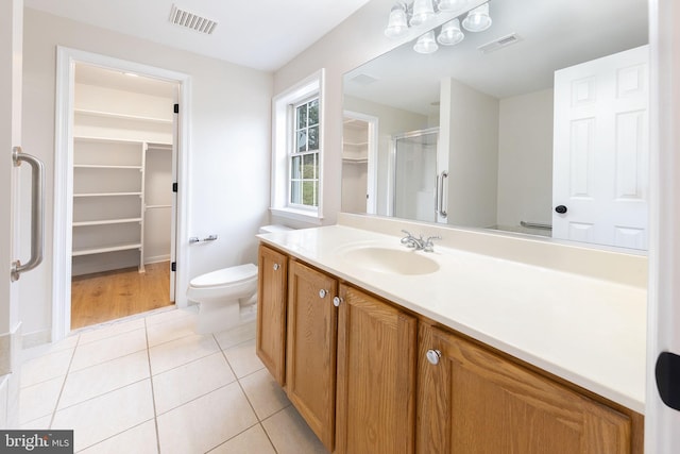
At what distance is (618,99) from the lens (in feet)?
2.93

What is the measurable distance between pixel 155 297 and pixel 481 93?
3.19 meters

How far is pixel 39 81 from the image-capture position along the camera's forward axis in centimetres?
187

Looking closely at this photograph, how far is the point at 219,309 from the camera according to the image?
7.13ft

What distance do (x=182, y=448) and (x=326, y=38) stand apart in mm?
2641

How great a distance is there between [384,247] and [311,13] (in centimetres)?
170

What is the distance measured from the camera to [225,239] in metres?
2.76

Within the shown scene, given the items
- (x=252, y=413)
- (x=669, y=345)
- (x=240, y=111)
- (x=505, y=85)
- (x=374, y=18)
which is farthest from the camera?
(x=240, y=111)

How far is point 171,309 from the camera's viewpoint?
2.52 meters

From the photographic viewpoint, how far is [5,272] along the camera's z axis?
2.47 feet

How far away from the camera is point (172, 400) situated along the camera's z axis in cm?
145

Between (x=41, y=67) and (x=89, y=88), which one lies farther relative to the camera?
(x=89, y=88)

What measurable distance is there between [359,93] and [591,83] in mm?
1234

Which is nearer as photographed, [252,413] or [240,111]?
[252,413]

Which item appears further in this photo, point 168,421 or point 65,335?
point 65,335

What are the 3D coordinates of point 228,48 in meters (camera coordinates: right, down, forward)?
(-0.95, -1.53, 2.38)

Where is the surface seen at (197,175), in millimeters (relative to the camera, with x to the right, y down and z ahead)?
(-1301, -464, 2525)

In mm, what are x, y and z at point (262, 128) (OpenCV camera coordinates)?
(-797, -1022, 2871)

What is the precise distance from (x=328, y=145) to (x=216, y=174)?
1.20 meters

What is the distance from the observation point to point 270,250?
1.48 metres

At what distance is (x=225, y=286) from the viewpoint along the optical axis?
206 centimetres

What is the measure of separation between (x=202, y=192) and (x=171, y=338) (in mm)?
1255

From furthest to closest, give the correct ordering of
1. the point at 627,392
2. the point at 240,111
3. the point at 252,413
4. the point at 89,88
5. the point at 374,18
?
the point at 89,88, the point at 240,111, the point at 374,18, the point at 252,413, the point at 627,392
